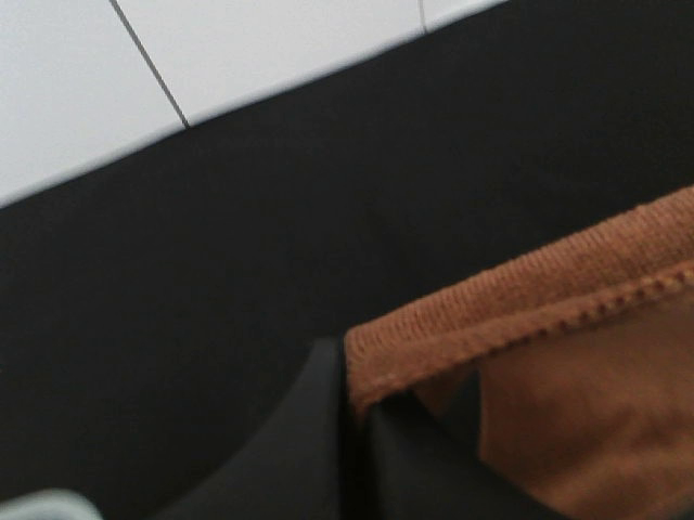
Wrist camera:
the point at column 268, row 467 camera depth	7.0 centimetres
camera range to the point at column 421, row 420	8.3 centimetres
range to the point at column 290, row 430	8.0 centimetres
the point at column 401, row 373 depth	9.0 centimetres
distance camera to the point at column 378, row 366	9.9 centimetres
